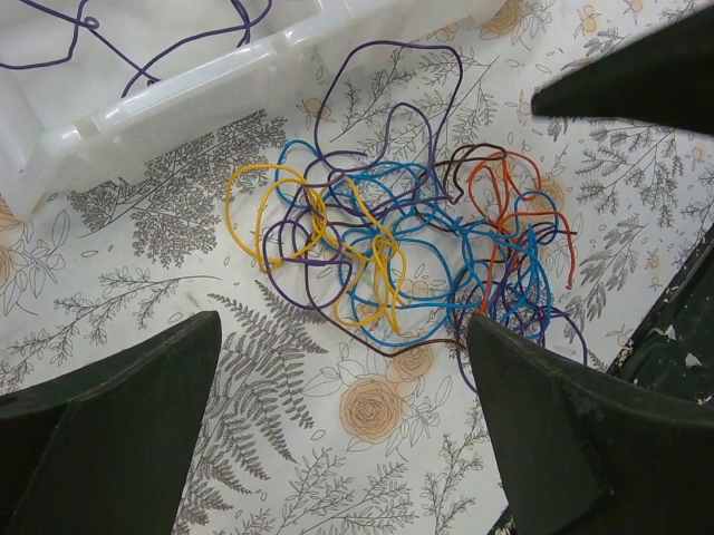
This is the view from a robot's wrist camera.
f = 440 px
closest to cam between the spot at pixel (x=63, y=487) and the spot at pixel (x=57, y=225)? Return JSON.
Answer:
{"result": "spot at pixel (x=63, y=487)"}
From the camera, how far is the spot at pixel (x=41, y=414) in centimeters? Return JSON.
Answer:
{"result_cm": 6.4}
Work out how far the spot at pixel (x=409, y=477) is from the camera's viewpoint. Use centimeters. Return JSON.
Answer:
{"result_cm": 27.2}
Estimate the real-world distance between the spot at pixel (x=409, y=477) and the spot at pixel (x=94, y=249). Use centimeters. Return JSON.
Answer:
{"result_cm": 23.2}
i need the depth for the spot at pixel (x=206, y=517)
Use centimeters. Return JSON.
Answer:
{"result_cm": 24.7}
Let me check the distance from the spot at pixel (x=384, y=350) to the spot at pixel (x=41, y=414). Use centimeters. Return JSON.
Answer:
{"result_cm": 22.3}
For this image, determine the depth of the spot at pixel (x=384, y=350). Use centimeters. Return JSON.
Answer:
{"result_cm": 27.4}
